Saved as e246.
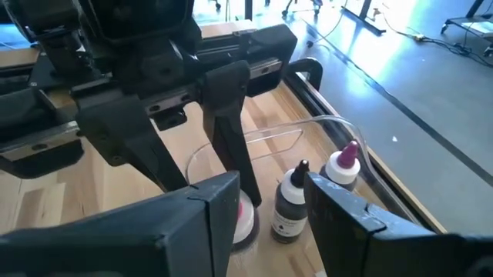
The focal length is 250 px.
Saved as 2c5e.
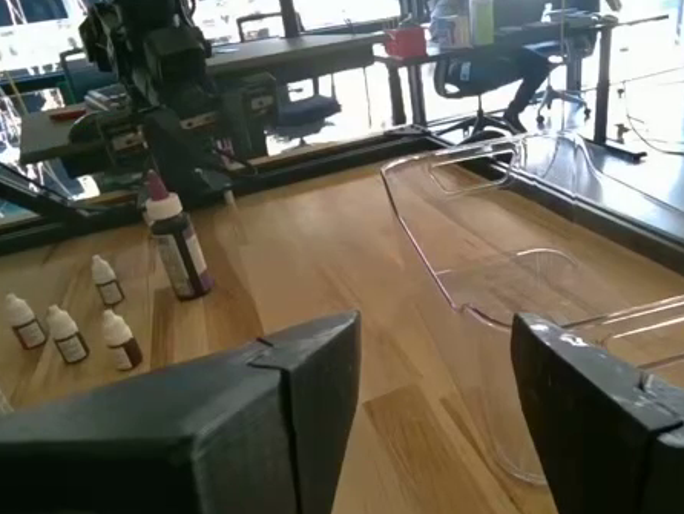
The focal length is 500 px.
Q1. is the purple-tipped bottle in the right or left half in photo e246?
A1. Right

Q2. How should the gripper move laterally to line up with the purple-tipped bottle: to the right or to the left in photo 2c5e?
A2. Left

